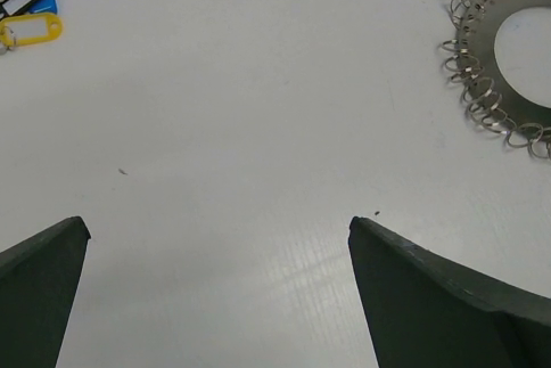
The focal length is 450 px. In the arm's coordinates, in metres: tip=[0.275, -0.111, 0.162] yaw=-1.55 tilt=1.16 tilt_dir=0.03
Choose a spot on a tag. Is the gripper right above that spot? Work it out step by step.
Tag: pixel (34, 27)
Spot straight below the gripper: (226, 262)
Gap right in the picture: about -0.146 m
Gap up in the picture: about 0.176 m
Picture right, in the arm's axes = (cos(yaw), sin(yaw)) = (cos(-1.55), sin(-1.55)) = (0.021, -1.000)
Picture up, in the arm's axes = (-sin(yaw), cos(yaw)) = (1.000, 0.021)
Move = gap right * picture right + gap up * picture up = -0.146 * (0.021, -1.000) + 0.176 * (1.000, 0.021) = (0.173, 0.150) m
Target = tip + move = (0.275, -0.111) + (0.173, 0.150) = (0.448, 0.039) m
Length of the move = sqrt(0.173^2 + 0.150^2) = 0.229 m
Lined up (within 0.02 m)? 0.229 >= 0.02, so no
